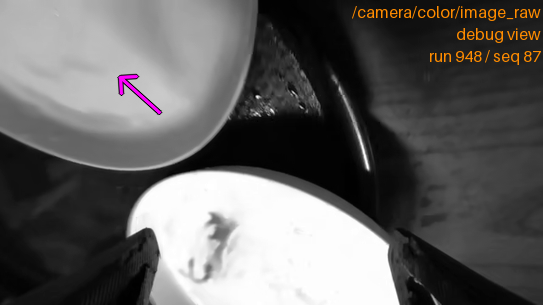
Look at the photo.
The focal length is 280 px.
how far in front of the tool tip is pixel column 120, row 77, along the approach around 0.065 metres
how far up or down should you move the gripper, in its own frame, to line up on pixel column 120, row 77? 0.048 metres up
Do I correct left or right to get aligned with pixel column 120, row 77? left
